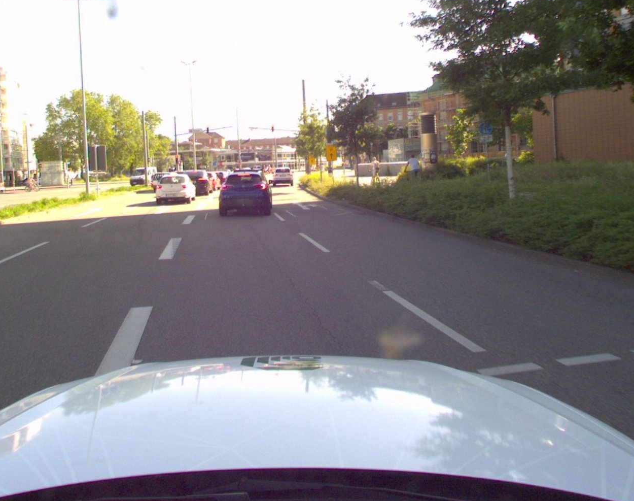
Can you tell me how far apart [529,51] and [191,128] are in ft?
147

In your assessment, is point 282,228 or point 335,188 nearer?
point 282,228

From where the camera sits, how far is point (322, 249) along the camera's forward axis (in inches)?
373

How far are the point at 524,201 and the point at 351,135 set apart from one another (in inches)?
485

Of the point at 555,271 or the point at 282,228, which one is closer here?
the point at 555,271

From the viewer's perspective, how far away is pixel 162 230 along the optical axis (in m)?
13.1

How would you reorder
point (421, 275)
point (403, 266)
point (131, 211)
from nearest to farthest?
1. point (421, 275)
2. point (403, 266)
3. point (131, 211)

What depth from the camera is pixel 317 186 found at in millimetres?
28979

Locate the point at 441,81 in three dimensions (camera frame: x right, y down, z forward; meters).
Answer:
(2.57, -3.47, 10.09)

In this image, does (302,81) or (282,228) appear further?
(302,81)

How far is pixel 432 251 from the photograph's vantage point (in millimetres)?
9204

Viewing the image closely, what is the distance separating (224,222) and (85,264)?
673cm

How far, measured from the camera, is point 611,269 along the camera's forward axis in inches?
275

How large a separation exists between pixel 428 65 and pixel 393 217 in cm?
506

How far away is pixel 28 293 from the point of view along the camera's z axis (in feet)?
20.7

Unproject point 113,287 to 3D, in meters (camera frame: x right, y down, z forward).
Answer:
(-2.80, 0.48, 6.66)

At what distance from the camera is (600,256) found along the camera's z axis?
7078 millimetres

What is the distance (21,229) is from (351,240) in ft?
31.9

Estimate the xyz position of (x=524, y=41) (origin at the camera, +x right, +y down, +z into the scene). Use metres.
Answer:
(3.93, -3.94, 9.25)

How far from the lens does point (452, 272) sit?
730cm

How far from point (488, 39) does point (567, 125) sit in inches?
941

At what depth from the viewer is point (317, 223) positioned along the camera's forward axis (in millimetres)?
14020

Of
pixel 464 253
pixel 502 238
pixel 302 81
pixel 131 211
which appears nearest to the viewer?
pixel 464 253
